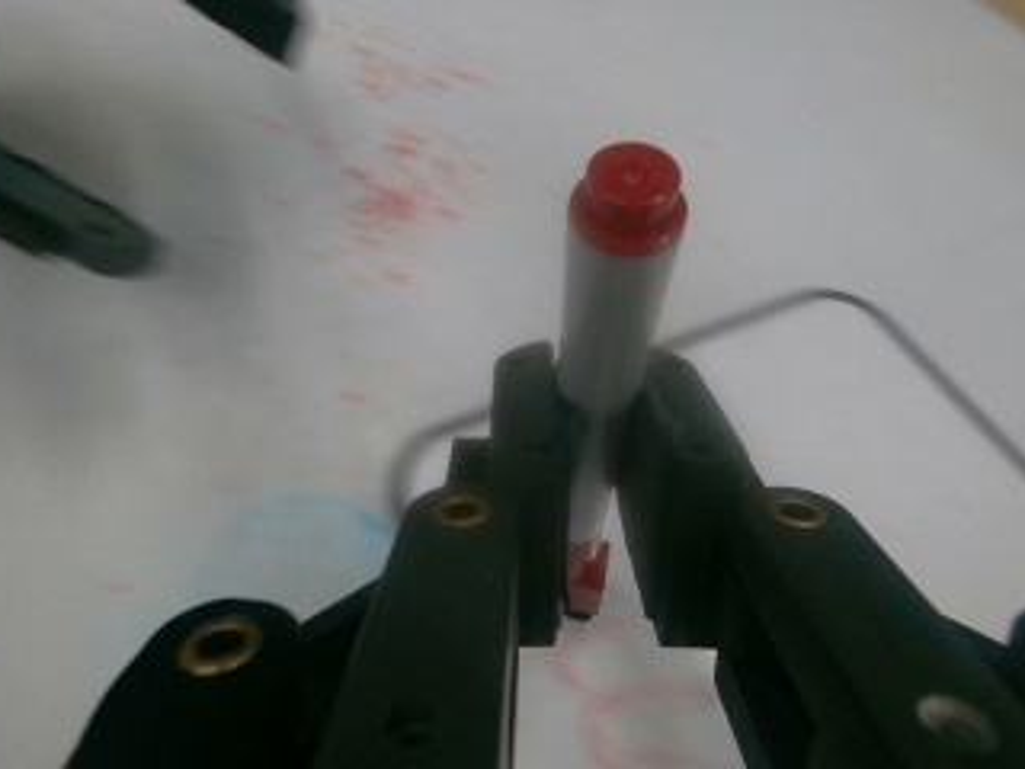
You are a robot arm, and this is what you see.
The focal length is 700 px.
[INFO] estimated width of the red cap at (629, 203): 1.1 centimetres
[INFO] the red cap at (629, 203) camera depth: 6.7 centimetres
